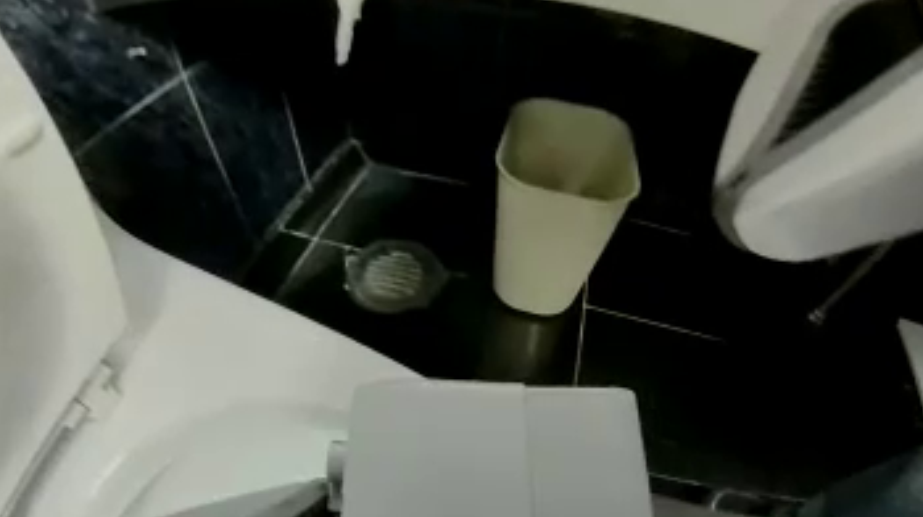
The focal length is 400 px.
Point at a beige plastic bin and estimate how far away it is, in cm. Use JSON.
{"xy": [560, 209], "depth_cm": 51.3}
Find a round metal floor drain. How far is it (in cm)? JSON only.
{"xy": [394, 273], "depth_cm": 82.7}
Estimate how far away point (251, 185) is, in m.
0.78
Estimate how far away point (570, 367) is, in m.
0.68
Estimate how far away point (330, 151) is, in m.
1.04
